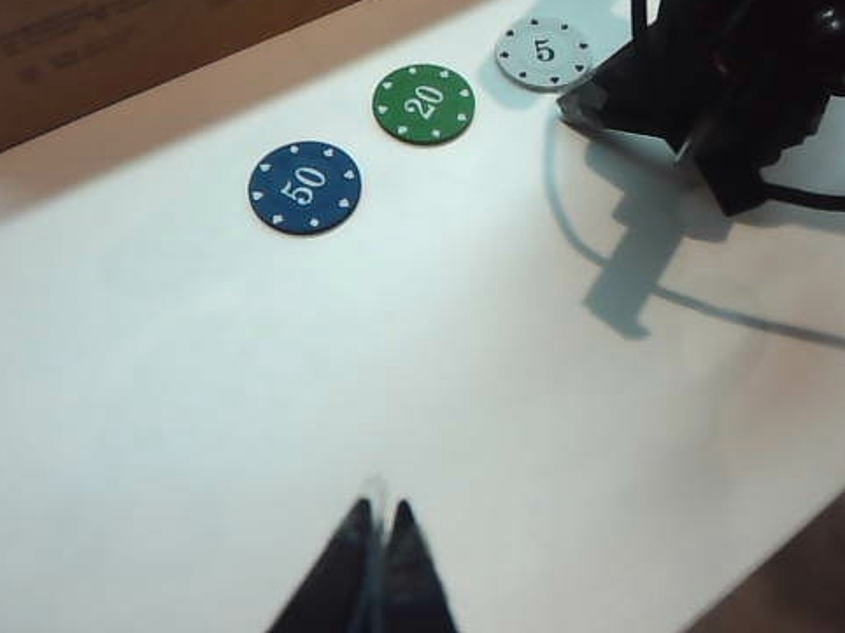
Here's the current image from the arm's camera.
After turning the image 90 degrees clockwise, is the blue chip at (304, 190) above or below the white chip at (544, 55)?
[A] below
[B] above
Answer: B
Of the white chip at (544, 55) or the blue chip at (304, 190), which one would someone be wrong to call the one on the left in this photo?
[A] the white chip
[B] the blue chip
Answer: A
